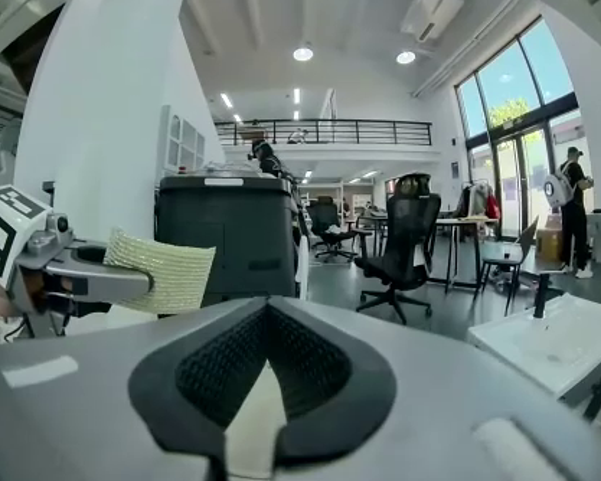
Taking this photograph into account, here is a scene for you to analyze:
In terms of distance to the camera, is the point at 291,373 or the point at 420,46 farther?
the point at 420,46

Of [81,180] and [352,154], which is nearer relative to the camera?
[81,180]

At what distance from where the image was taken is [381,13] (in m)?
3.018

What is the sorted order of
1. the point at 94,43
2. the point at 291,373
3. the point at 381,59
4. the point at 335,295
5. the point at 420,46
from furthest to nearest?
the point at 381,59 > the point at 420,46 > the point at 335,295 > the point at 94,43 > the point at 291,373

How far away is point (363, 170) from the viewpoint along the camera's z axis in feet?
20.098

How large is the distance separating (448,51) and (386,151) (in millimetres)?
2974

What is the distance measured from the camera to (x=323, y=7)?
9.707ft

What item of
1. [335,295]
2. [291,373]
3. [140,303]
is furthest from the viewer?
[335,295]

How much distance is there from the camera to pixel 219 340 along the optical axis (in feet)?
0.247

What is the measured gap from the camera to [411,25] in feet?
9.803

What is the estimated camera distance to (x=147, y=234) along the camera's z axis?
0.598 metres

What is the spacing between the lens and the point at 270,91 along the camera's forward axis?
500.9 centimetres

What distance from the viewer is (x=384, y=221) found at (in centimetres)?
366.7

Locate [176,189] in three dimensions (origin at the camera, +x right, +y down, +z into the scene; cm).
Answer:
(-42.0, -16.2, 64.9)

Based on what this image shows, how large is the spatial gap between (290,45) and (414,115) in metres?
3.983

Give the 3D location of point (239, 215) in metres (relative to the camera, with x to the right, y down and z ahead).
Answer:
(-0.205, -0.082, 0.719)

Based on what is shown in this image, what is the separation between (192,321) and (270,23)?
5862 millimetres

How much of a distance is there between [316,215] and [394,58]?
4.949 meters

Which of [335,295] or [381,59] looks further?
[381,59]

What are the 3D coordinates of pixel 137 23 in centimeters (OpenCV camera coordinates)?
(-46.3, -61.1, 32.0)

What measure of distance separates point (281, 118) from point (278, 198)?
582.6 centimetres

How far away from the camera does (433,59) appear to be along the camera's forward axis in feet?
13.087

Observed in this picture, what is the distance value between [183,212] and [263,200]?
10.96 inches
